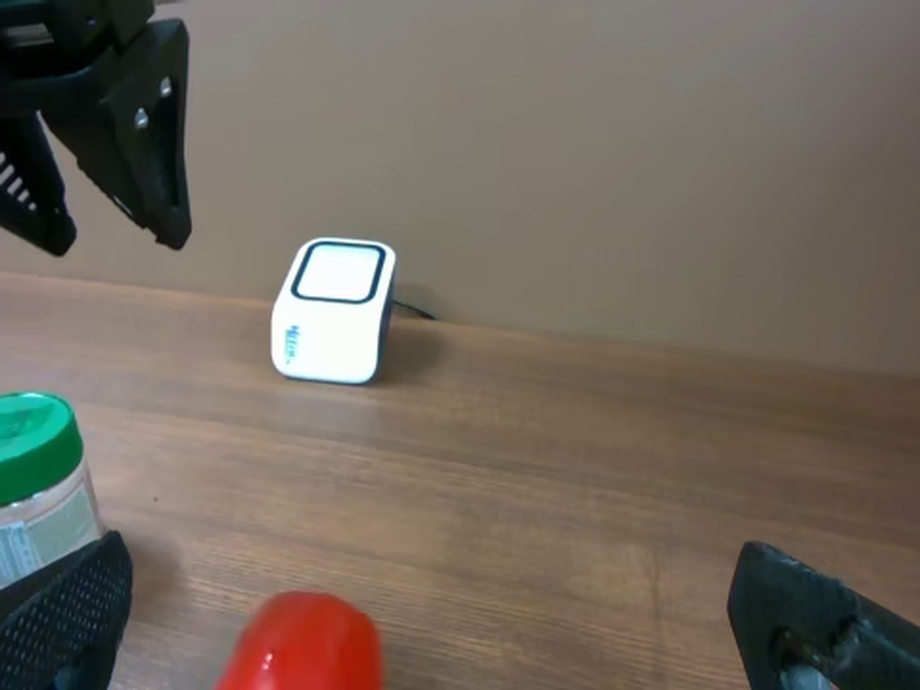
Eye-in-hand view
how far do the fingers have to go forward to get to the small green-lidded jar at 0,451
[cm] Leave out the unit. 15.5
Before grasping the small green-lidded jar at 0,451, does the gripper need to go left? Yes.
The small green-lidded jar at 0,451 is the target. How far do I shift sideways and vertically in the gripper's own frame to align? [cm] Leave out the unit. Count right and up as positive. -19.1, -8.6
